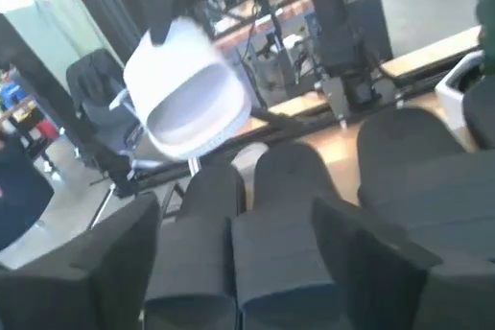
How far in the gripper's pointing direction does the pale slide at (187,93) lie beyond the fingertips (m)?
0.209 m

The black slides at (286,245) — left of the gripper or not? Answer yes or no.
no

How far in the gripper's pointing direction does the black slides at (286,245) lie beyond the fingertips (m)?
0.074 m

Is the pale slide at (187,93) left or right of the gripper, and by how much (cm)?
3.0 cm to the left

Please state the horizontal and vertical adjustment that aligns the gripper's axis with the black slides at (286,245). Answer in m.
0.040 m to the right, then 0.069 m down

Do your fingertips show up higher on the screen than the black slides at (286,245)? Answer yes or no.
yes

